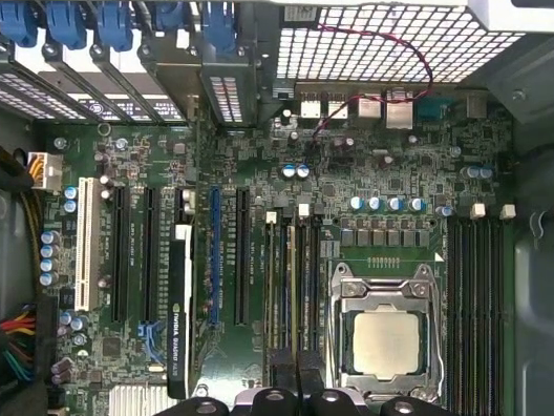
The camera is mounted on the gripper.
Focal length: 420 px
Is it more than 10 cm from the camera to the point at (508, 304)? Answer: yes
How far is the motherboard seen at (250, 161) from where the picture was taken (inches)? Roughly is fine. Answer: 11 in
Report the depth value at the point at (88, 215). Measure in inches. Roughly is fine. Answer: 10 in
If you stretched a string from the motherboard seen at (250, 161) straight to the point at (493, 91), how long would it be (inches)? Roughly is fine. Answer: 6 in
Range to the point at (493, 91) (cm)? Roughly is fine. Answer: 24 cm
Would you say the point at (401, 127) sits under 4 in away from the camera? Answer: no
